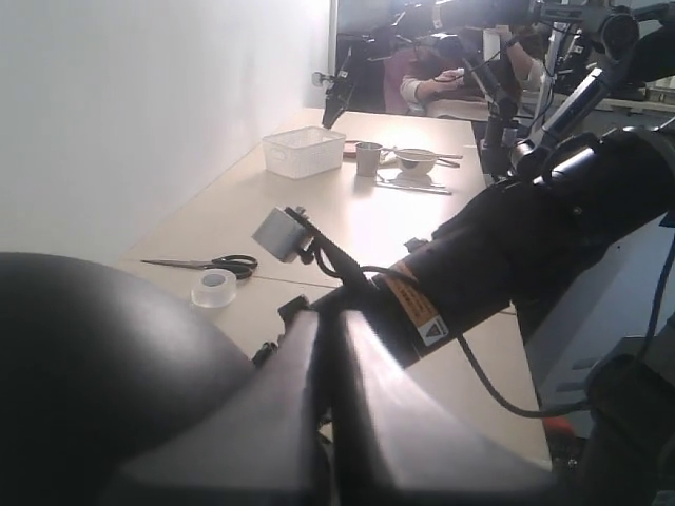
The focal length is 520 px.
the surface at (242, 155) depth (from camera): 135.7 cm
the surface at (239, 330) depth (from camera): 72.0 cm
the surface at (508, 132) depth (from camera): 147.8 cm
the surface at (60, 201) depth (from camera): 71.5 cm
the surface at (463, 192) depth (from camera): 122.8 cm
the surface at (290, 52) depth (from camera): 162.3 cm
